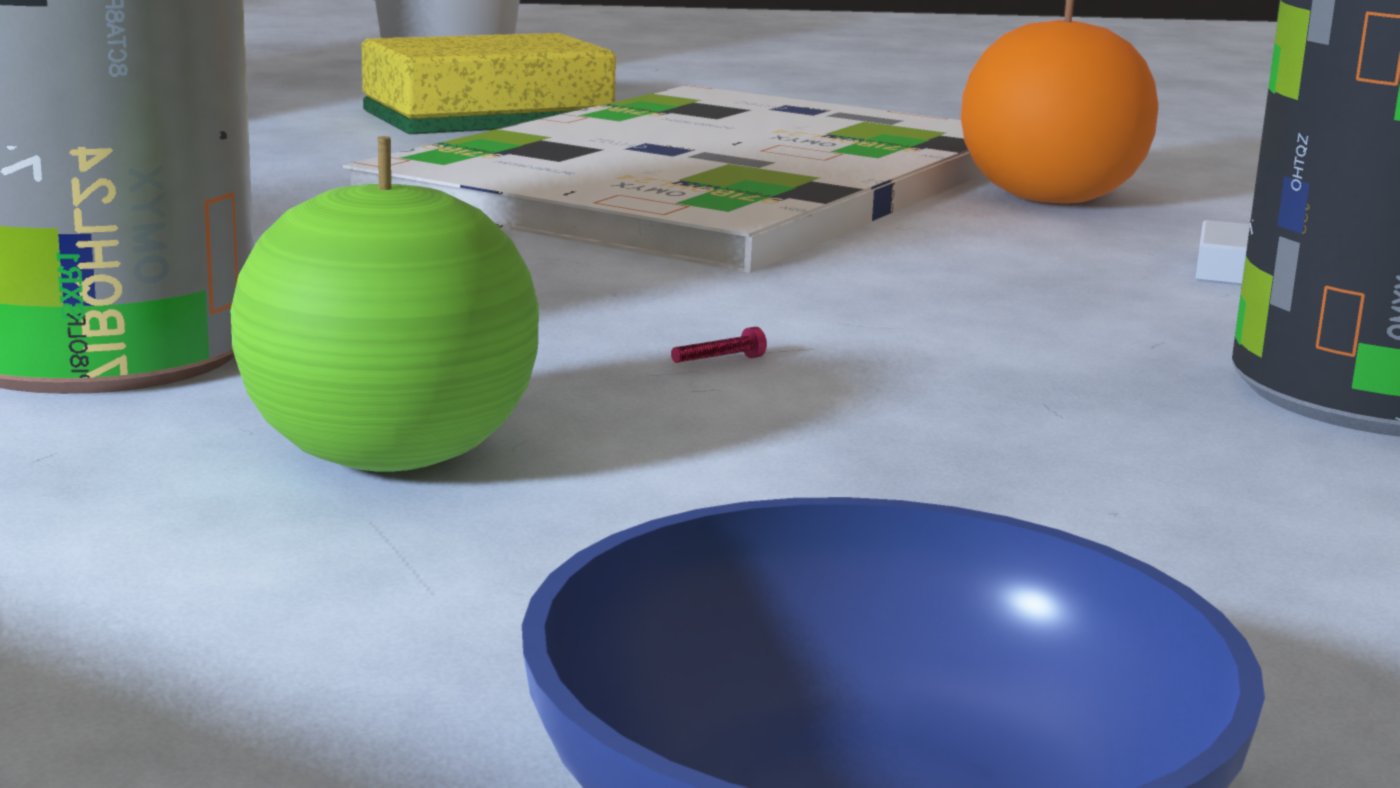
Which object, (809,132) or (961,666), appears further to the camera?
(809,132)

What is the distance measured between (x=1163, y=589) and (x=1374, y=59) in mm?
182

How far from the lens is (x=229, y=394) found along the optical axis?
0.410m

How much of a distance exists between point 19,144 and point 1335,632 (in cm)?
27.7

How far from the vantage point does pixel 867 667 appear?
27.9cm

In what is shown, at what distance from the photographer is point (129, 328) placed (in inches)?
15.83

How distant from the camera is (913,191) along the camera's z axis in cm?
62.3

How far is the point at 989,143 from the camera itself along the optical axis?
0.615 metres

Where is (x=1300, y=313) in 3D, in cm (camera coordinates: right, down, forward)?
(13.6, -1.8, 41.5)

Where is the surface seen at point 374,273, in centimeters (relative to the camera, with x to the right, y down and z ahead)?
(-6.0, -2.2, 33.9)

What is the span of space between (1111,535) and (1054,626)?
8.2 centimetres

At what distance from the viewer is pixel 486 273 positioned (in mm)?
349

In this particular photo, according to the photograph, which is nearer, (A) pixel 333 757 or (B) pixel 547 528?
(A) pixel 333 757

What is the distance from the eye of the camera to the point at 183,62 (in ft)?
1.293

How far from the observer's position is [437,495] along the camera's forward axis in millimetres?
358

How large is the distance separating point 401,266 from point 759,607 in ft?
0.343

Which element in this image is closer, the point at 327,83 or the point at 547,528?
the point at 547,528
